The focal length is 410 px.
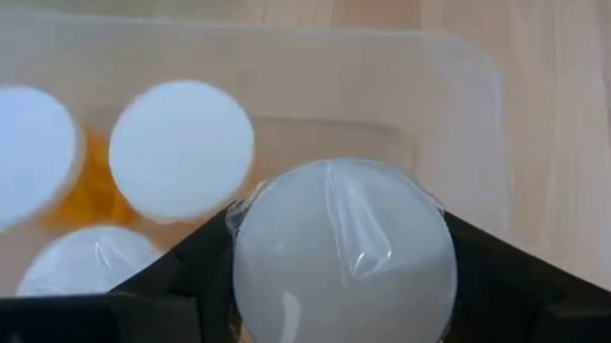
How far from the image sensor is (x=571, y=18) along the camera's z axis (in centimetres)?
22.8

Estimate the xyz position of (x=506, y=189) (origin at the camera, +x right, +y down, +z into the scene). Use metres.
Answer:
(0.099, 0.009, 0.201)

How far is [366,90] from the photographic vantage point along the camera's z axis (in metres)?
0.213

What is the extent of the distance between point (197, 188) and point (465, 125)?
14.2 centimetres

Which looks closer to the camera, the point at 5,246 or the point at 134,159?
the point at 134,159

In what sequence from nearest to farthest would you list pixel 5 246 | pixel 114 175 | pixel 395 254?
pixel 395 254, pixel 114 175, pixel 5 246

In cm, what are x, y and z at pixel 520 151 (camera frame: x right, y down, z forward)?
(10.9, -1.0, 20.7)

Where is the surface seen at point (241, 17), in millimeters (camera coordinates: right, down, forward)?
(-36, -86, 224)

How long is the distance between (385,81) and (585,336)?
0.177m

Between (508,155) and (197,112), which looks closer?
(197,112)

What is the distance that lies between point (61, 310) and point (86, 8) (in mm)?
234

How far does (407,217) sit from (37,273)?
0.108m

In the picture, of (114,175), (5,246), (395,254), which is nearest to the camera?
(395,254)

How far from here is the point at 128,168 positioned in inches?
5.39

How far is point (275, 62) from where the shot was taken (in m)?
0.217

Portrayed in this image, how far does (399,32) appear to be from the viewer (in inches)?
8.81

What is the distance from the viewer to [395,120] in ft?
0.684

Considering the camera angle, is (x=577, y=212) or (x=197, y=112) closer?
(x=197, y=112)

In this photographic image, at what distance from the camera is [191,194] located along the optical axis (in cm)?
13.7

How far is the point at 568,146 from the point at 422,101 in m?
0.077

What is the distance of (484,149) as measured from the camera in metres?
0.207

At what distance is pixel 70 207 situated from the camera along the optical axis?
0.457 feet

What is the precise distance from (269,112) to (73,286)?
0.393ft
